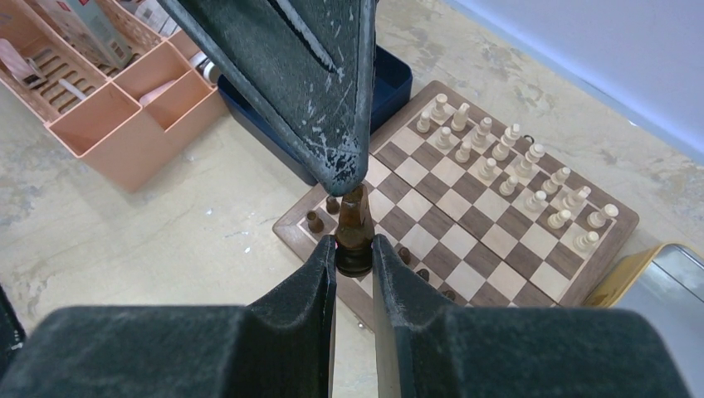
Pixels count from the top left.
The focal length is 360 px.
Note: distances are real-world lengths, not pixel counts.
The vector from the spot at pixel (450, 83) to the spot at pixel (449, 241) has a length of 243 millimetres.
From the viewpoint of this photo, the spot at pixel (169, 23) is 519 millimetres away.
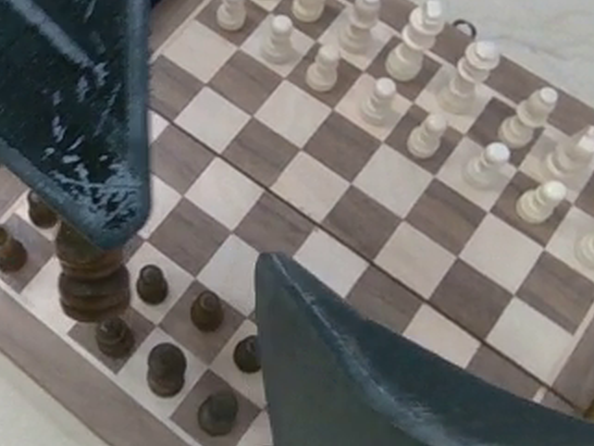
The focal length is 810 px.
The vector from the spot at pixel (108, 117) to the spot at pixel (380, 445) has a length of 77 millimetres.
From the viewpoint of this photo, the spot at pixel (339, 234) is 407 millimetres away.
